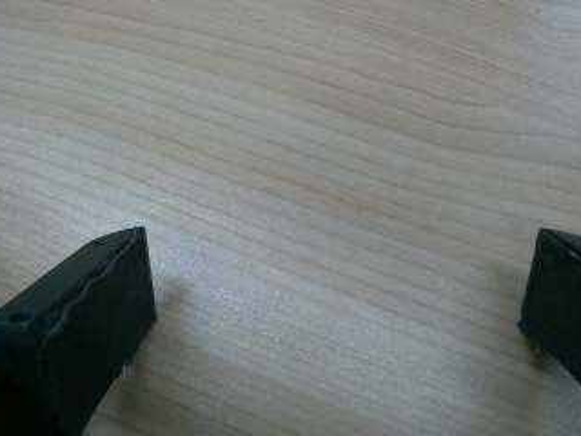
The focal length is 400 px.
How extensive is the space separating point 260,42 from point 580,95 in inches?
4.25

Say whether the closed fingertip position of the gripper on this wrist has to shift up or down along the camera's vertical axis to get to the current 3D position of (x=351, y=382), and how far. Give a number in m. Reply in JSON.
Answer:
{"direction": "down", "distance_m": 0.031}

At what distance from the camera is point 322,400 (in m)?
0.087

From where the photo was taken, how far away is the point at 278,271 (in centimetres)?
10.1

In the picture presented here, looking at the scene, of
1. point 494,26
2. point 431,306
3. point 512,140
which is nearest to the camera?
point 431,306

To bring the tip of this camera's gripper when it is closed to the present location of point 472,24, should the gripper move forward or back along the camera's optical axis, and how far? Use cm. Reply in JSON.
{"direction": "forward", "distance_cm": 2.9}

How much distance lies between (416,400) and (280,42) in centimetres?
12.0

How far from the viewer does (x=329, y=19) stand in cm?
14.5

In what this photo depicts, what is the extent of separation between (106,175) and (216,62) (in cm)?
5.4

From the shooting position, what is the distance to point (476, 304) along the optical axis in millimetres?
95

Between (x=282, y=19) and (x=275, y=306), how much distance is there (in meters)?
0.107

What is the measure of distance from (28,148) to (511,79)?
0.509 feet

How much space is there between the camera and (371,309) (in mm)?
95

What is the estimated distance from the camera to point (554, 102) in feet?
0.403

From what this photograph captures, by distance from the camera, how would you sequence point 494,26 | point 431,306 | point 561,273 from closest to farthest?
point 561,273 < point 431,306 < point 494,26

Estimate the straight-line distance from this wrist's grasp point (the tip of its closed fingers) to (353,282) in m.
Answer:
0.017

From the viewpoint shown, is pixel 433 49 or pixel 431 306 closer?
pixel 431 306

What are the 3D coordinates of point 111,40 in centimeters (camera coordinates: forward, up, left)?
(14.3, 6.4, 6.4)

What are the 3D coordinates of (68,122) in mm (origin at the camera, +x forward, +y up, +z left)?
(126, 30, 70)

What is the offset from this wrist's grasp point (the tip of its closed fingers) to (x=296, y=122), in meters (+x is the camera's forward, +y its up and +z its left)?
(0.011, 0.036, 0.010)

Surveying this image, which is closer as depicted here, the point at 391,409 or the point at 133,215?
the point at 391,409

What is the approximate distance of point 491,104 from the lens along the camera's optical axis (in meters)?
0.124

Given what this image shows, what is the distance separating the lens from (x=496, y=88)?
0.127 m

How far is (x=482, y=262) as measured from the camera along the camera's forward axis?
100mm

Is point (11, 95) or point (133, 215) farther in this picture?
point (11, 95)

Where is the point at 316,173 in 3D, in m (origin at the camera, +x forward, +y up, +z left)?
(0.114, 0.013, -0.008)

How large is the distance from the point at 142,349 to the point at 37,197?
5.6 centimetres
